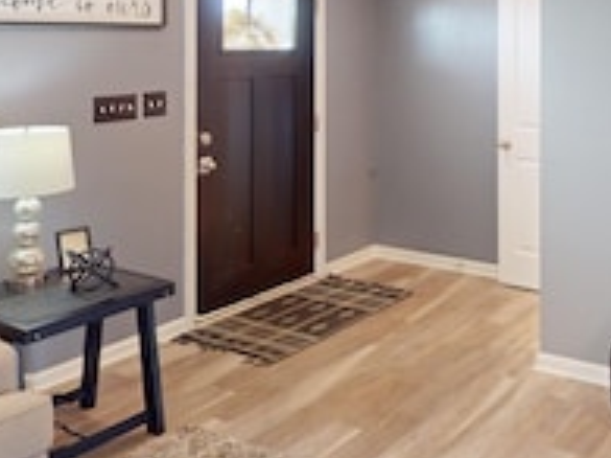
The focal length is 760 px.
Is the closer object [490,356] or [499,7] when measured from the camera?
[490,356]

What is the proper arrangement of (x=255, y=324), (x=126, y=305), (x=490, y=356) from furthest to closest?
(x=255, y=324), (x=490, y=356), (x=126, y=305)

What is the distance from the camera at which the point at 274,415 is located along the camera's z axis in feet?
11.7

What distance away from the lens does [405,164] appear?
5.48m

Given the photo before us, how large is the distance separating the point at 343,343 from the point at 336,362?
9.8 inches

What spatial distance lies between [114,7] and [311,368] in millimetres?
2019

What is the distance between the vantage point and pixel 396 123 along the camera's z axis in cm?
549

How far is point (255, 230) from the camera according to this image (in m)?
4.99

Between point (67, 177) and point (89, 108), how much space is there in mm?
703

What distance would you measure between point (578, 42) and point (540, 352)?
1.51 metres

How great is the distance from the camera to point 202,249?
4.70 metres

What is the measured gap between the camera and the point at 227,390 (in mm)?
3876

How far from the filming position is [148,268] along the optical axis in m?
4.45

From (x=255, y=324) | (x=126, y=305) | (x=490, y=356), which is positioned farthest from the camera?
(x=255, y=324)

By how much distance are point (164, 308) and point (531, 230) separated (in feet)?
7.17

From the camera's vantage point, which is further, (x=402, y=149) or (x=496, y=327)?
(x=402, y=149)

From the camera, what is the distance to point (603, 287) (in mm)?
3351

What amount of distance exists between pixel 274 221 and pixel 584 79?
2404 millimetres

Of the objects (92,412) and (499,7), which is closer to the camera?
(92,412)

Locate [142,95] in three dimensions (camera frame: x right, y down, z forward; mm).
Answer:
(-772, -712, 4274)

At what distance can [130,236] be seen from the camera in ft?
14.2

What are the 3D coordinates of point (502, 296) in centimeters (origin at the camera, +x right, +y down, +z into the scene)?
(127, 43, 480)

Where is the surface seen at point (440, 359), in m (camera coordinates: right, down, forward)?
(0.71, 0.65, 3.96)
